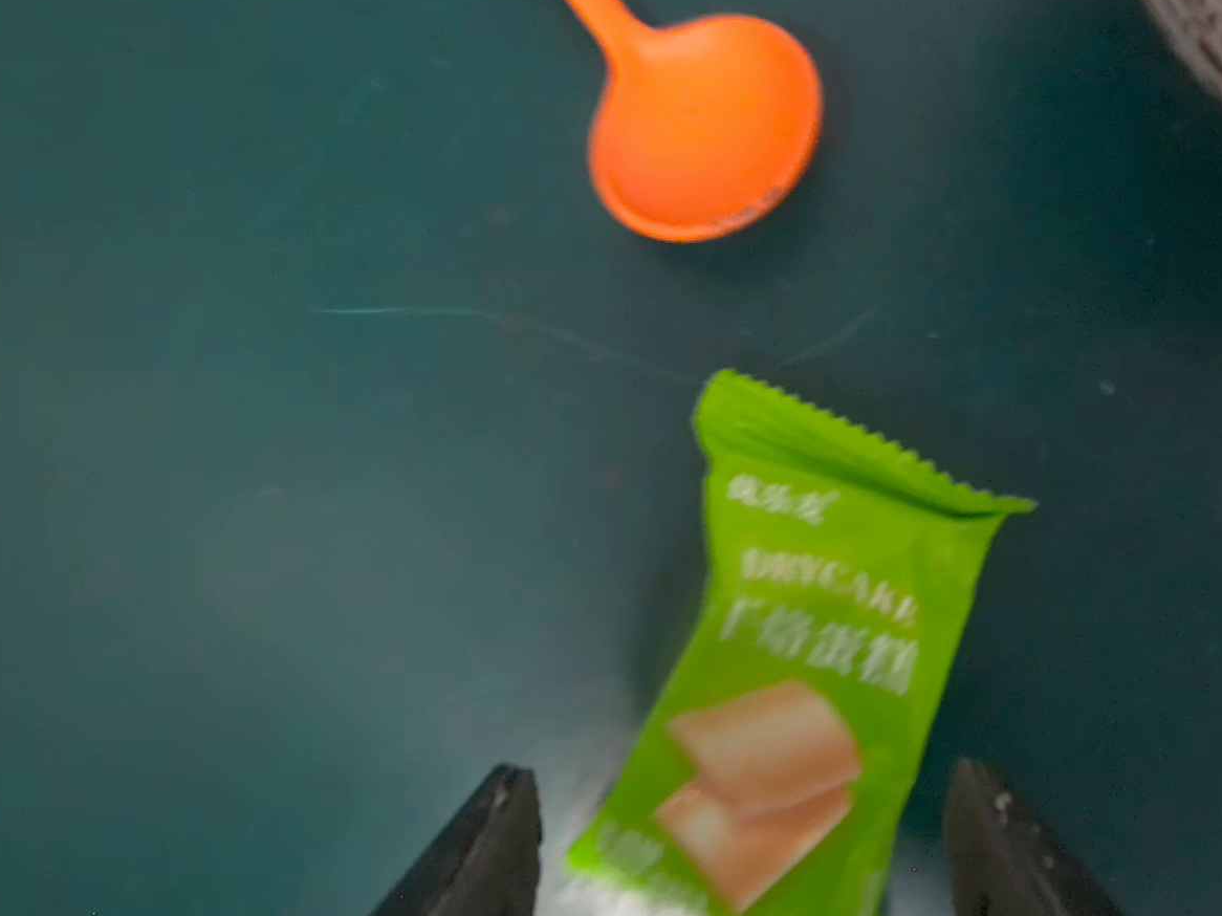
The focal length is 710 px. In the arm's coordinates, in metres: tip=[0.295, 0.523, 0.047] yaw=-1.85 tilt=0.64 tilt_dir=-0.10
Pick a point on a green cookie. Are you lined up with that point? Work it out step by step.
Green cookie: pixel (800, 671)
Going straight down, the gripper lands at: (726, 807)
Error right in the image: about 0.011 m
Error up in the image: about 0.018 m
Image right, in the arm's axes = (cos(yaw), sin(yaw)) = (cos(-1.85), sin(-1.85)) = (-0.276, -0.961)
Image up, in the arm's axes = (-sin(yaw), cos(yaw)) = (0.961, -0.276)
Move = error right * image right + error up * image up = 0.011 * (-0.276, -0.961) + 0.018 * (0.961, -0.276) = (0.014, -0.016) m
Target = tip + move = (0.295, 0.523) + (0.014, -0.016) = (0.309, 0.507) m
Distance to move = sqrt(0.014^2 + (-0.016)^2) = 0.021 m
Lined up (within 0.02 m)? 0.021 >= 0.02, so no
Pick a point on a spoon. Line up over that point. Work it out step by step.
Spoon: pixel (701, 128)
Going straight down, the gripper lands at: (726, 807)
Error right in the image: about -0.007 m
Error up in the image: about 0.104 m
Image right, in the arm's axes = (cos(yaw), sin(yaw)) = (cos(-1.85), sin(-1.85)) = (-0.276, -0.961)
Image up, in the arm's axes = (-sin(yaw), cos(yaw)) = (0.961, -0.276)
Move = error right * image right + error up * image up = -0.007 * (-0.276, -0.961) + 0.104 * (0.961, -0.276) = (0.102, -0.022) m
Target = tip + move = (0.295, 0.523) + (0.102, -0.022) = (0.397, 0.501) m
Distance to move = sqrt(0.102^2 + (-0.022)^2) = 0.104 m
Lined up before moving (within 0.02 m)? 0.104 >= 0.02, so no
